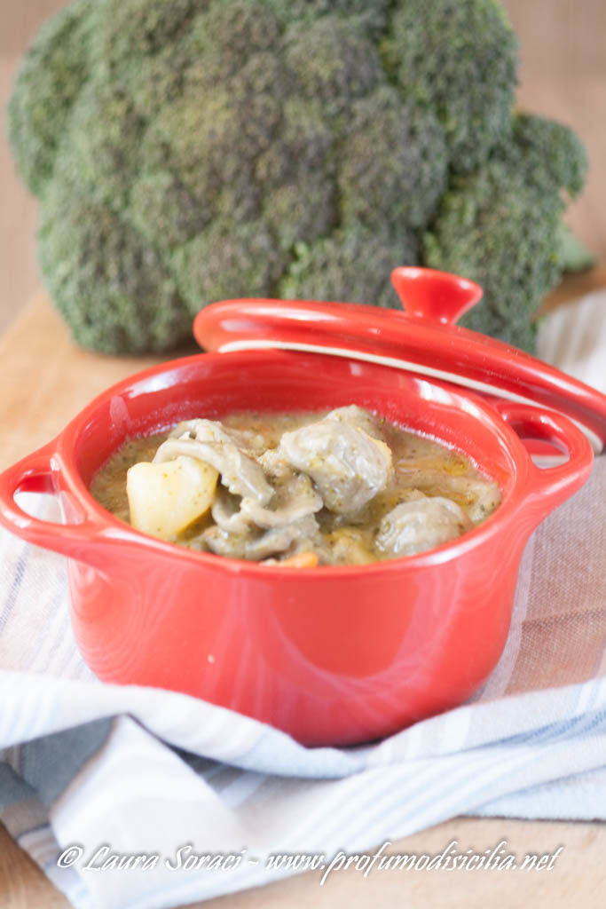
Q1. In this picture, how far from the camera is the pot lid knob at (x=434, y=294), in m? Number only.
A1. 0.386

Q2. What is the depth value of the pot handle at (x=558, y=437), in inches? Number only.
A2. 14.4

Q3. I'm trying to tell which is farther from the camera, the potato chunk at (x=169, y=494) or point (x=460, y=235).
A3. point (x=460, y=235)

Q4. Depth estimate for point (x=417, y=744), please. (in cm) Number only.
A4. 32.5

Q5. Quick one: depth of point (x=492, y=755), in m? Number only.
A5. 0.325

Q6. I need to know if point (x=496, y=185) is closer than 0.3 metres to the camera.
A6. No.

